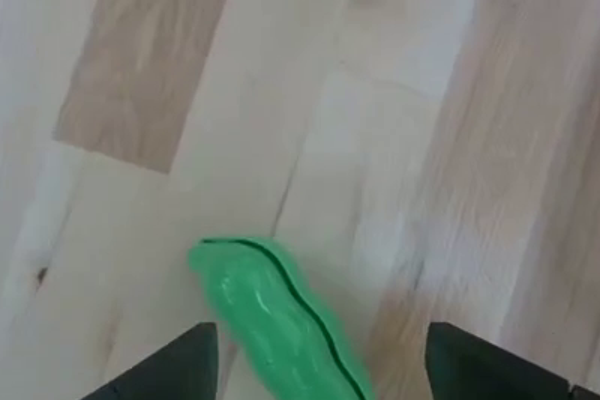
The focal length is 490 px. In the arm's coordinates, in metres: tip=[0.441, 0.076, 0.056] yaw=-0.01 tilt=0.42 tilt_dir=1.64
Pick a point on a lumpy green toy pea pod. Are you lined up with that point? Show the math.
Lumpy green toy pea pod: pixel (284, 352)
Where the gripper would land: (317, 325)
Offset right in the picture ~ -0.010 m
Offset up in the picture ~ -0.008 m
Picture right, in the arm's axes = (cos(yaw), sin(yaw)) = (cos(-0.01), sin(-0.01)) = (1.000, -0.010)
Picture up, in the arm's axes = (-sin(yaw), cos(yaw)) = (0.010, 1.000)
Move = offset right * picture right + offset up * picture up = -0.010 * (1.000, -0.010) + (-0.008) * (0.010, 1.000) = (-0.010, -0.008) m
Target = tip + move = (0.441, 0.076) + (-0.010, -0.008) = (0.431, 0.068) m
Distance to move = sqrt((-0.010)**2 + (-0.008)**2) = 0.013 m
Lined up (within 0.02 m)? 0.013 < 0.02, so yes
